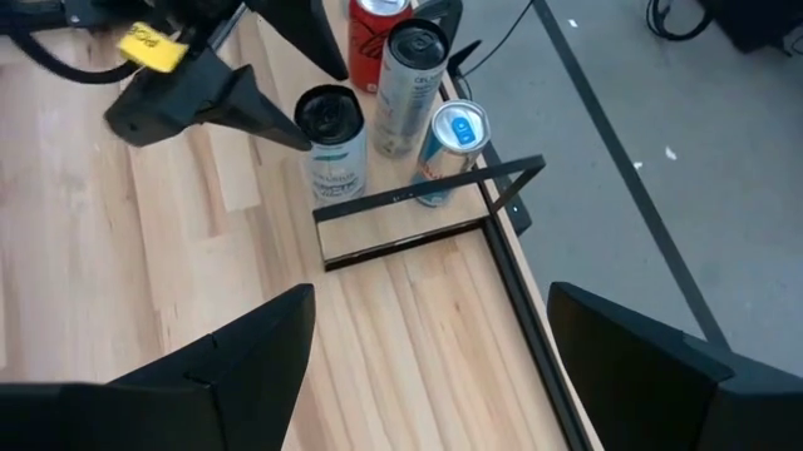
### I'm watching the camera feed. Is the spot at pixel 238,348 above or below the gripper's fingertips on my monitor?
In the 2D image, the spot at pixel 238,348 is below the gripper's fingertips.

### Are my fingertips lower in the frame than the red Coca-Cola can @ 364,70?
Yes.

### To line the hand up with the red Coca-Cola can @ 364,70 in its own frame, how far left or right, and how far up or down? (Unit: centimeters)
Move 4.9 centimeters to the left and 6.1 centimeters up.

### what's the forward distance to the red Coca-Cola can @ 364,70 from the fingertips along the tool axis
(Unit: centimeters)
40.1 centimeters in the pointing direction.

